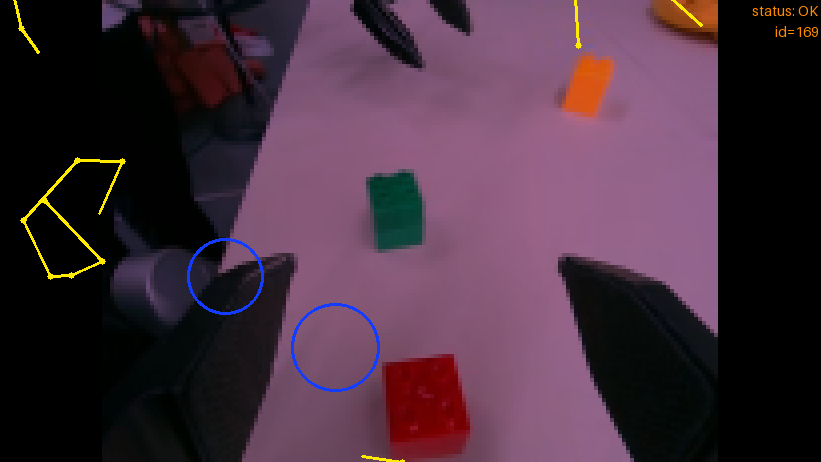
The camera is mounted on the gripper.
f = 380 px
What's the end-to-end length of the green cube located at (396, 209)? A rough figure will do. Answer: About 47mm.
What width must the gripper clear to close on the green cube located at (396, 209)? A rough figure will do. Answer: About 30mm.
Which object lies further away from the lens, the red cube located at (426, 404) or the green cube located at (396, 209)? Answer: The green cube.
